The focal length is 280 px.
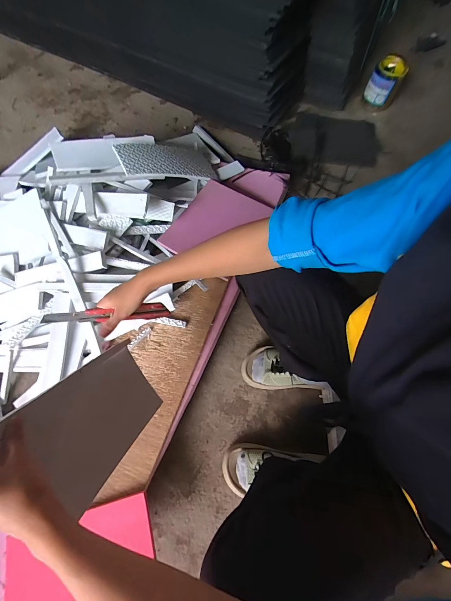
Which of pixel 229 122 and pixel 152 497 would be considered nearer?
pixel 152 497

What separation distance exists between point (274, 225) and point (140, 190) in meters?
0.562

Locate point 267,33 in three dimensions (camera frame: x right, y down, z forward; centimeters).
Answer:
(12.3, -78.9, 84.1)

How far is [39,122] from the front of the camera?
43.16 inches

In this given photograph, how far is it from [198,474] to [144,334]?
344 mm

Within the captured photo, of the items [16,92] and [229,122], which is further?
[16,92]

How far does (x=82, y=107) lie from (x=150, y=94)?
26.6 cm

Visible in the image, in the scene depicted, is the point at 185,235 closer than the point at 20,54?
Yes

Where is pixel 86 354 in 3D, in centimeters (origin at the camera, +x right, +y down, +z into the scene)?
(-33.8, 13.1, 69.4)

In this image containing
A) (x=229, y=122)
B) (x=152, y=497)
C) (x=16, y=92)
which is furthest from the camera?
(x=16, y=92)

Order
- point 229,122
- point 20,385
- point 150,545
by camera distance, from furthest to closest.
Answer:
point 229,122, point 20,385, point 150,545

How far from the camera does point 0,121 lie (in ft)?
3.689

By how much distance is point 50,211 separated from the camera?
28.83 inches

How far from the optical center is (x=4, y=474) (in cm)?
28.2

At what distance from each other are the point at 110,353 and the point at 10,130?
3.803ft

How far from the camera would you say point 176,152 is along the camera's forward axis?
31.89 inches

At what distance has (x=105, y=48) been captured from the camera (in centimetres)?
113.2

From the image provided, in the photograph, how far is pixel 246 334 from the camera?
77.1 cm

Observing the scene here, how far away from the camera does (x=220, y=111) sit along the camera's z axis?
3.501ft

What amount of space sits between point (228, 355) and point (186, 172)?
1.717ft

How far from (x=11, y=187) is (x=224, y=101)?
0.784 meters

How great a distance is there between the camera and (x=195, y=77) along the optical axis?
1.017 metres

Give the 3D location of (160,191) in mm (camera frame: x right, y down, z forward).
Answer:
(-187, -316, 823)
